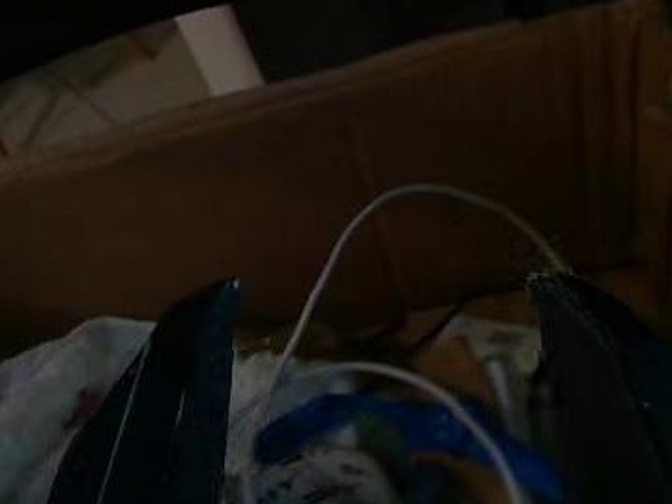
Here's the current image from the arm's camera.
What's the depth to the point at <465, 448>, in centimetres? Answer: 30.7 centimetres.
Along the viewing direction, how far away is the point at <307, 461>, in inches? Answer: 12.0 inches.
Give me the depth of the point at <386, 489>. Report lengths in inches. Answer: 11.1 inches.
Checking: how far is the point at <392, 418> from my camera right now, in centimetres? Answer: 31.1 centimetres.
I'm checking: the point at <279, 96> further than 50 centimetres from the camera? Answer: Nope.
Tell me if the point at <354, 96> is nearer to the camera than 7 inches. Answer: Nope.
